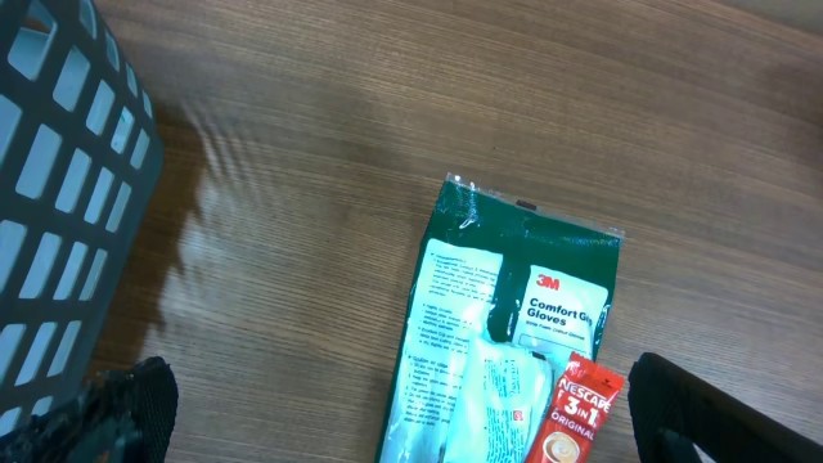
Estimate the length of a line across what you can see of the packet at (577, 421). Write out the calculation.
Real span ≈ 2.6 cm
Endpoints: (551, 408), (595, 430)
Apparent span = √((595 - 551)² + (430 - 408)²) = 49 px
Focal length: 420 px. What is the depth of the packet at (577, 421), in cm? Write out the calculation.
Distance = focal length · real span / apparent span = 420 · 2.6 / 49 = 22.3 cm
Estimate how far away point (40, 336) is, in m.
0.179
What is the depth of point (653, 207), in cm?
32.7
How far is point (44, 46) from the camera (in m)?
0.153
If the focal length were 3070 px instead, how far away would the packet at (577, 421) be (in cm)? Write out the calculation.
Distance = focal length · real span / apparent span = 3070 · 2.6 / 49 = 162.9 cm
